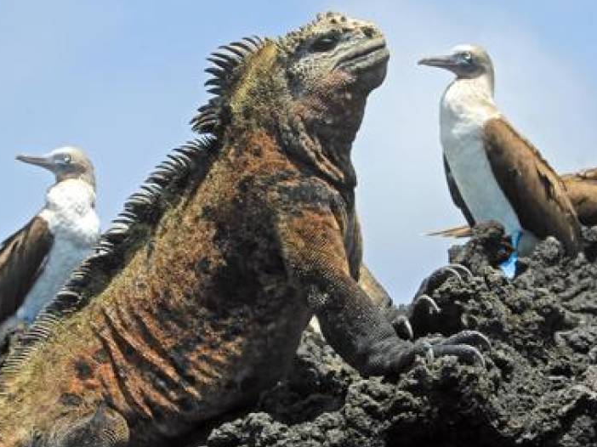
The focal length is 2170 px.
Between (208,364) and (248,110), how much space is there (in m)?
1.20

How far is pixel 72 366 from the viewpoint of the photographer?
32.0 feet

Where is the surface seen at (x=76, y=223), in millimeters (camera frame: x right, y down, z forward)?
(-1800, -4, 17704)

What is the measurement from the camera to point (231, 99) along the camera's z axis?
33.2 feet

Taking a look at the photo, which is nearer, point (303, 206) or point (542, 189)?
point (303, 206)

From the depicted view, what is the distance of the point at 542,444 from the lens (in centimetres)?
891

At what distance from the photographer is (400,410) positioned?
28.6 feet

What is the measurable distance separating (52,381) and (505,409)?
210 centimetres

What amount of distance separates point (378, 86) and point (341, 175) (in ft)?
1.75

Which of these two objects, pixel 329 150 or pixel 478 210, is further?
pixel 478 210

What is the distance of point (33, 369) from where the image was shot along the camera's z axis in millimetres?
9812

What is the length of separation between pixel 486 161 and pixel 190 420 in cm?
805

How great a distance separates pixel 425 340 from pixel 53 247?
870cm

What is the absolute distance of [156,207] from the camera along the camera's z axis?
33.4 feet

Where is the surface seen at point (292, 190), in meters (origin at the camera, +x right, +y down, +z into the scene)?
(-0.02, -0.15, 9.67)

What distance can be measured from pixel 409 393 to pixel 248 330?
46.6 inches

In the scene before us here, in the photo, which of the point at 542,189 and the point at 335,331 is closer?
the point at 335,331

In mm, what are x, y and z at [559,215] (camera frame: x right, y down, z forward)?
(2011, -62, 16750)

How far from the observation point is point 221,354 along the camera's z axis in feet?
31.9

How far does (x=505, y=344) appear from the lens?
9535 millimetres

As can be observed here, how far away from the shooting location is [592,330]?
1036cm
